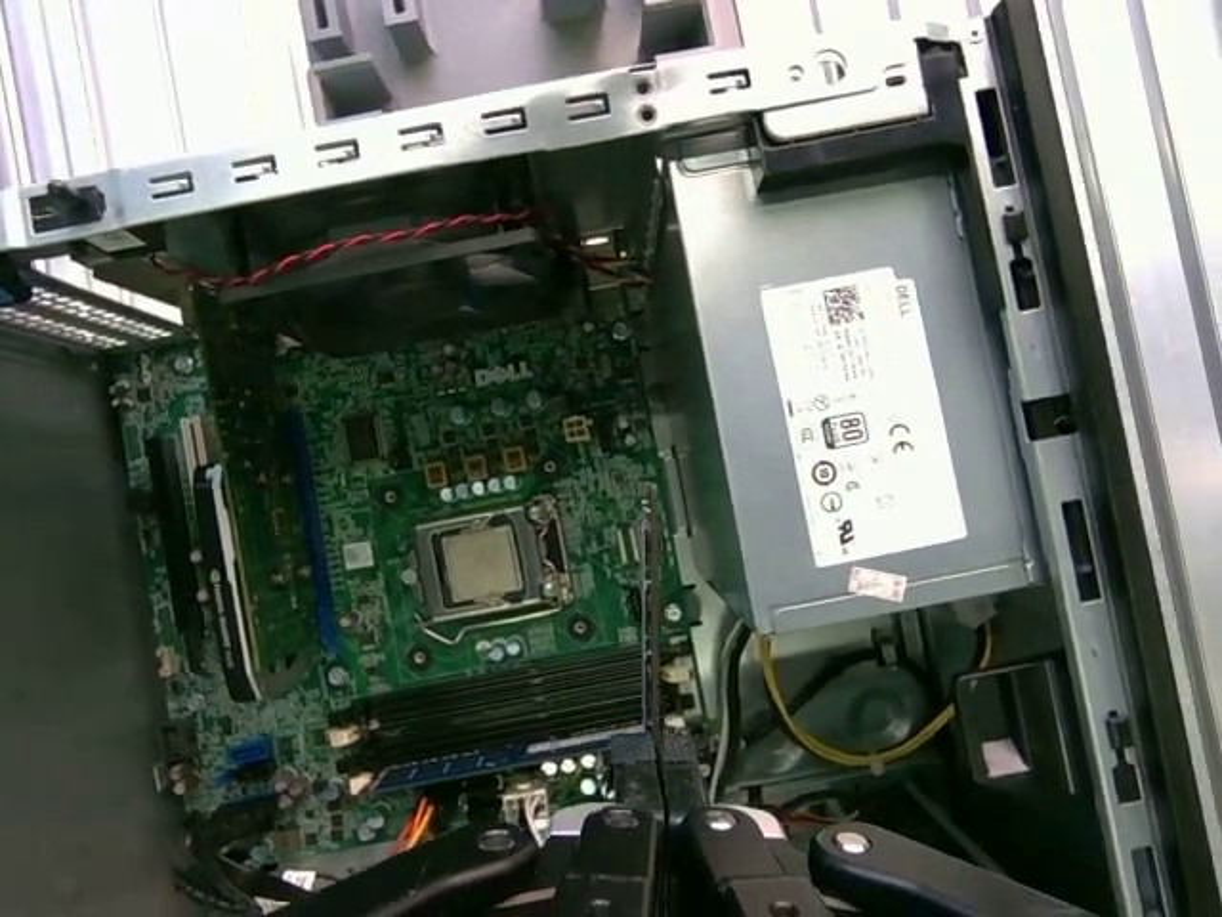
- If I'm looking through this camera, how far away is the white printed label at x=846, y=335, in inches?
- 8.2 inches.
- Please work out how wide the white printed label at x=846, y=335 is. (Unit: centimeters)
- About 4.2 centimeters across.
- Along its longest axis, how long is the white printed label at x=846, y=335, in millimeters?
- It's 77 millimeters long.
